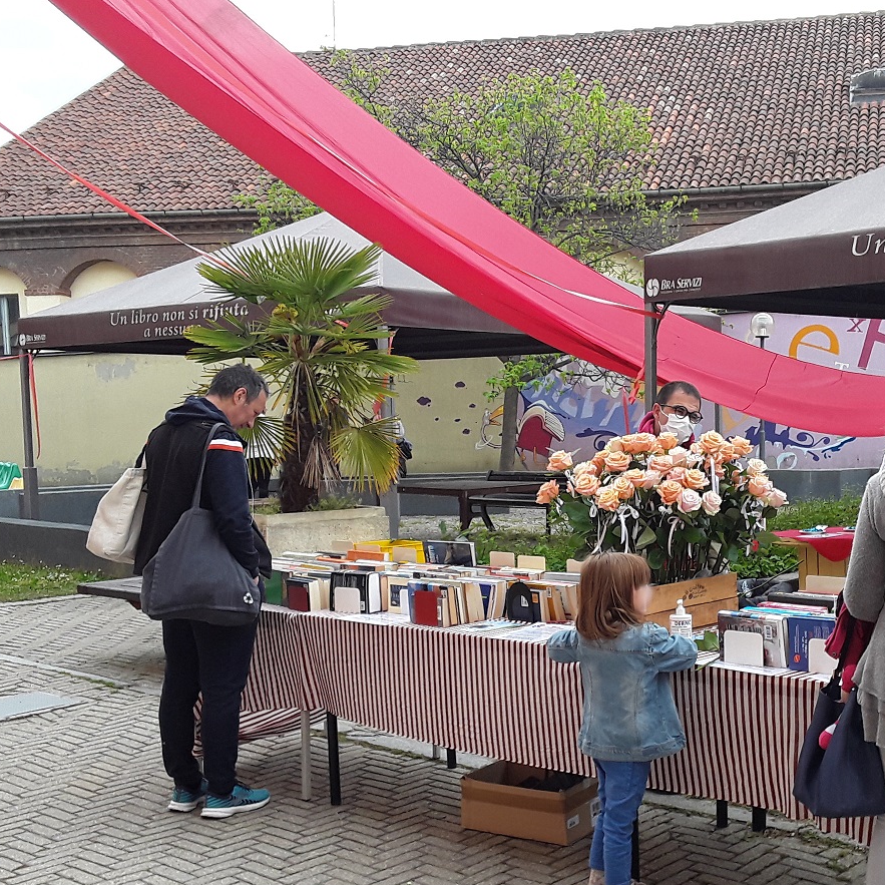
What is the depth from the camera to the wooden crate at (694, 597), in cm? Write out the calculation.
Opposite edges: (646, 618), (738, 602)
Real size parallel to the image plane: about 33.6 cm
Size in the image = sqrt((738 - 646)^2 + (618 - 602)^2) = 93 px
Focal length: about 1330 px
Distance from the camera = focal length * real size / size in the image = 1330 * 33.6 / 93 = 480.5 cm
